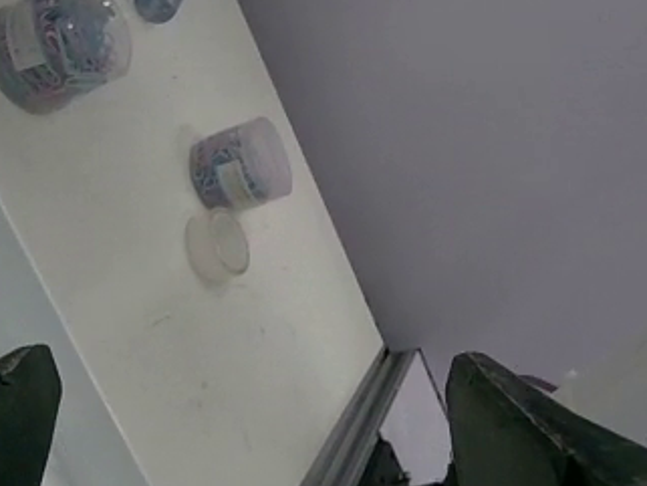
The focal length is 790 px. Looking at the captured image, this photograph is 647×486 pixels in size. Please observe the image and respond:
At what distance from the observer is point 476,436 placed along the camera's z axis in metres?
0.126

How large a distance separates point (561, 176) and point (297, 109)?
0.899ft

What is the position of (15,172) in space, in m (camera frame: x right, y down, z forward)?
(-0.156, -0.036, 0.394)

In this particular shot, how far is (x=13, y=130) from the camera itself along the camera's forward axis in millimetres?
403

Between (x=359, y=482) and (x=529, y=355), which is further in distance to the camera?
(x=529, y=355)

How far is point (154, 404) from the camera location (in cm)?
43.4

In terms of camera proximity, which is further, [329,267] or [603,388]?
[329,267]

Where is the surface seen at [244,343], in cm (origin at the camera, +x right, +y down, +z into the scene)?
(-5.5, 7.1, 54.9)

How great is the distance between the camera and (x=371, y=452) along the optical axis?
2.190 ft

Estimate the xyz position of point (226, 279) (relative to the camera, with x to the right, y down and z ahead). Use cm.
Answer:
(-6.7, 2.5, 54.3)

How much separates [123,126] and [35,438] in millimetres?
390

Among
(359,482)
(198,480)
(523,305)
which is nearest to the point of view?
(198,480)

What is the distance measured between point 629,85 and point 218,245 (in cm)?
44.6

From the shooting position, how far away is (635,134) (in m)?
0.769

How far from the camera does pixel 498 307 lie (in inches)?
33.32

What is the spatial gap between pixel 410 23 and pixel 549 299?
12.36 inches

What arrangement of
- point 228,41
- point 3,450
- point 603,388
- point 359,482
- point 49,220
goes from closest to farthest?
point 3,450, point 49,220, point 603,388, point 359,482, point 228,41

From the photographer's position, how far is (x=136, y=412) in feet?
1.365

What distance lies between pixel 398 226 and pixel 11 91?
1.655ft

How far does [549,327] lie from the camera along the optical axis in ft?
2.753

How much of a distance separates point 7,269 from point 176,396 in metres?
0.160

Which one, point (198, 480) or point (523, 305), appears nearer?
point (198, 480)

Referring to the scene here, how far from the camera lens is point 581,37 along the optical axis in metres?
0.758
